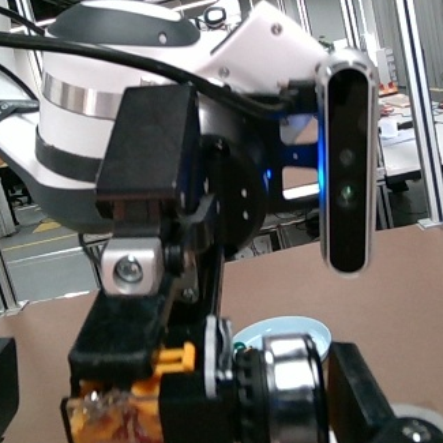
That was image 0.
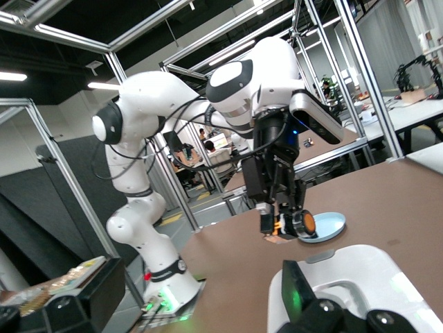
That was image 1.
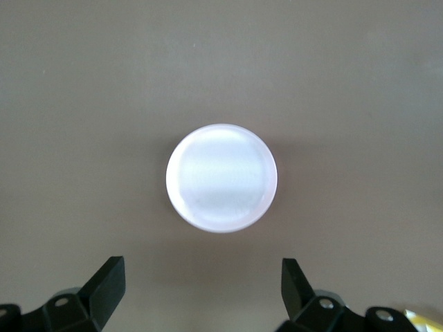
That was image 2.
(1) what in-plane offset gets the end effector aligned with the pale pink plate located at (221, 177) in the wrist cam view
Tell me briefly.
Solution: Translate 1.1 centimetres right and 0.7 centimetres up.
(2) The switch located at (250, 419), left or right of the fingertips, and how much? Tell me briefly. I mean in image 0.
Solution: Estimate: 2.0 centimetres right.
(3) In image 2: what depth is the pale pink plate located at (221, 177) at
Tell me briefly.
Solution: The pale pink plate located at (221, 177) sits about 46.2 centimetres away.
